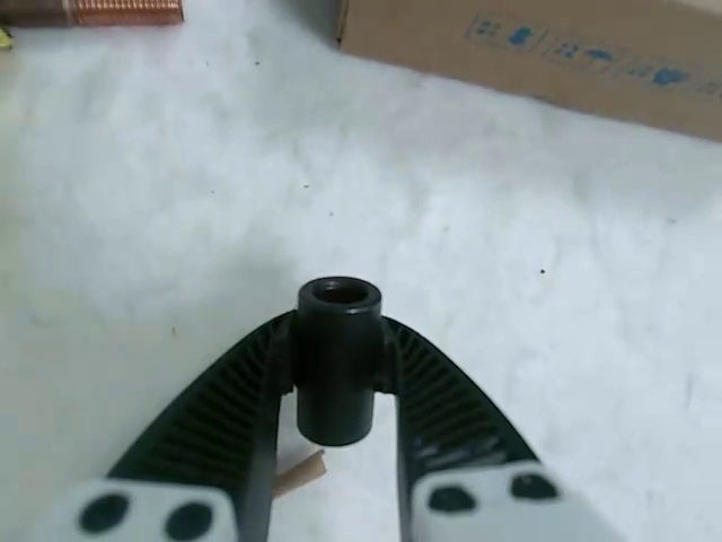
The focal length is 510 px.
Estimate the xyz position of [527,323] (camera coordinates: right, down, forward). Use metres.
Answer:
(0.046, 0.015, 0.151)

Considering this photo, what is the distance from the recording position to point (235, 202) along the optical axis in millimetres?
143

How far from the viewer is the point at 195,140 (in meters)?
0.143

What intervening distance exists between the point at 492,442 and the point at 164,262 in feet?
0.316

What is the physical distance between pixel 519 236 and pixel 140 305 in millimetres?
109

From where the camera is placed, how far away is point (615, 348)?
0.505 ft

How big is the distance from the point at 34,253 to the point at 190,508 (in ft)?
0.307

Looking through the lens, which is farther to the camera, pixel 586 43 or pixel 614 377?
pixel 614 377

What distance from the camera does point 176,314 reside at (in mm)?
135

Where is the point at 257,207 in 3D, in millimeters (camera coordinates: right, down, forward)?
(-33, -18, 143)

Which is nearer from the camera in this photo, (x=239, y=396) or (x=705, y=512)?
(x=239, y=396)

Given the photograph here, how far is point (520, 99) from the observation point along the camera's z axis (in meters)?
0.162

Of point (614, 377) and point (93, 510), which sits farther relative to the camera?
point (614, 377)

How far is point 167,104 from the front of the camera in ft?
0.471

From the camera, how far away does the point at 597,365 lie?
15.2 centimetres

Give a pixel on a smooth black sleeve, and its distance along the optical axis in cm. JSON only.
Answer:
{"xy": [340, 390], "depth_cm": 11.6}

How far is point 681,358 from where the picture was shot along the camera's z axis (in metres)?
0.157
